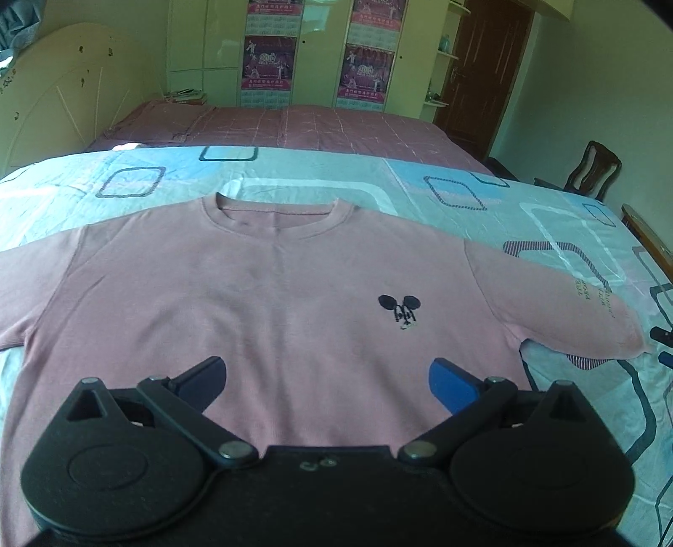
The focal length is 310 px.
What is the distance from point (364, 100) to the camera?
7.073 feet

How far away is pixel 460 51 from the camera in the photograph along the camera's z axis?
7.146ft

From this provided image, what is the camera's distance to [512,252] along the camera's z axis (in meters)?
0.435

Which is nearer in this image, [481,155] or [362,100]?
[362,100]

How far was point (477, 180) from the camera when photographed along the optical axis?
1.993 feet

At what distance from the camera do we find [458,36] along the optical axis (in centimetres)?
206.8

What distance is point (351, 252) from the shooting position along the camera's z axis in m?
0.357

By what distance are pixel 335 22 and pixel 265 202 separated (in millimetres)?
2189

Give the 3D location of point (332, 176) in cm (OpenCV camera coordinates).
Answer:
(0.5, -18.0, 49.2)

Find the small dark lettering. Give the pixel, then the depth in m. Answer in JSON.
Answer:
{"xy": [596, 299], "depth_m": 0.379}

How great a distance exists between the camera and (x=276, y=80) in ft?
6.427

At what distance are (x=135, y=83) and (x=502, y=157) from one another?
11.537 feet

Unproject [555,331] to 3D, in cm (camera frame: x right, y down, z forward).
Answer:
(28.4, 5.7, 31.8)

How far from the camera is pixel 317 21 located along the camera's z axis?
5.420 feet

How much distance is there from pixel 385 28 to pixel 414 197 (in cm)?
217.7

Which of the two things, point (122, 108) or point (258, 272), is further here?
point (122, 108)

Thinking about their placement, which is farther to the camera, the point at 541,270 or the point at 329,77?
the point at 329,77

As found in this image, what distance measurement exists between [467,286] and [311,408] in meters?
0.231
